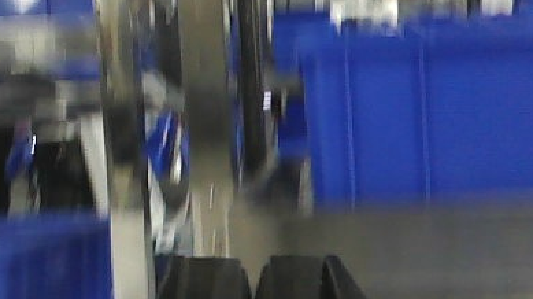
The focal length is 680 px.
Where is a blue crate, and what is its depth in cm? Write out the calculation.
Location: (445, 110)
Edge pixels: (489, 21), (502, 192)
Size in the image = sqrt((502 - 489)^2 + (192 - 21)^2) = 171 px
Real size ≈ 15.2 cm
Distance from the camera = focal length * real size / size in the image = 680 * 15.2 / 171 = 60.4 cm
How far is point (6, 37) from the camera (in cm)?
71.4
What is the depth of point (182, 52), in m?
0.718
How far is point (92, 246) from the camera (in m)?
1.006
